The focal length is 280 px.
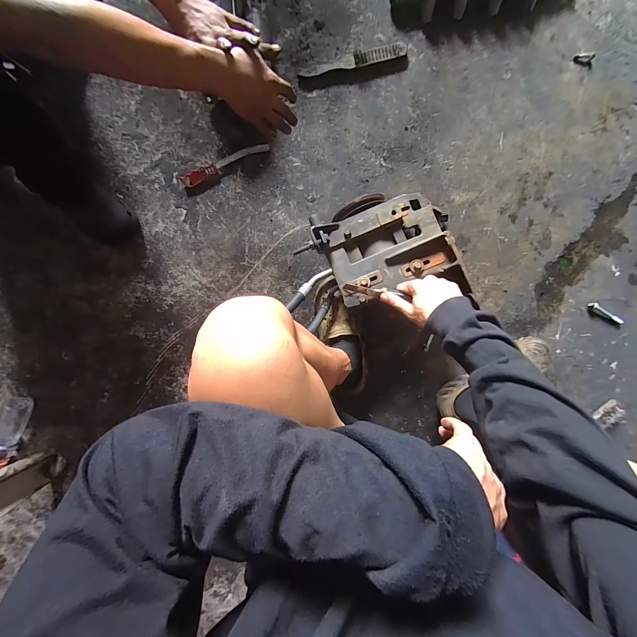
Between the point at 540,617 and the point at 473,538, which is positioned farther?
the point at 540,617

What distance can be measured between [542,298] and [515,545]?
0.57 meters

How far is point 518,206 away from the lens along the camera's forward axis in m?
0.69

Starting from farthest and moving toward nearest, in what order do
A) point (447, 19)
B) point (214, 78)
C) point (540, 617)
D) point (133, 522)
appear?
1. point (447, 19)
2. point (214, 78)
3. point (540, 617)
4. point (133, 522)

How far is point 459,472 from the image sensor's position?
0.20 meters

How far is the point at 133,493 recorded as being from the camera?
179 mm

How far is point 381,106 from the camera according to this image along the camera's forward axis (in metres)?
0.67

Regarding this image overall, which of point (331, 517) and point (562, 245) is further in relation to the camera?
point (562, 245)

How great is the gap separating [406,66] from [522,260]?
0.55 metres

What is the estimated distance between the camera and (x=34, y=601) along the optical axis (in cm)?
14.5

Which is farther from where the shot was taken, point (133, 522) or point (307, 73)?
point (307, 73)

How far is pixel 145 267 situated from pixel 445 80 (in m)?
0.86

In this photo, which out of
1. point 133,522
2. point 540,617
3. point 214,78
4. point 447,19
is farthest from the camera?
point 447,19

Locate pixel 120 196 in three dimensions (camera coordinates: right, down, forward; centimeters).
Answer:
(-49.3, -30.3, 69.7)

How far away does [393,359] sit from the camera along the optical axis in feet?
2.41

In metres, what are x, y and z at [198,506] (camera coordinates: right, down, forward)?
(-0.077, 0.121, 0.180)

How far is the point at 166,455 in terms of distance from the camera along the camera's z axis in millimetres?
192

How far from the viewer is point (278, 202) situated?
0.70m

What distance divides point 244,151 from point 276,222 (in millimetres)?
180

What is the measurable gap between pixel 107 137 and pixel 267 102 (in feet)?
1.62

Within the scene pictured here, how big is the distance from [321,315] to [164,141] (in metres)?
0.59

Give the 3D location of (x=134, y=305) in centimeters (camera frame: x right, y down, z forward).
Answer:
(-47.6, -3.4, 72.5)

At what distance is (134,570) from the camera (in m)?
0.16
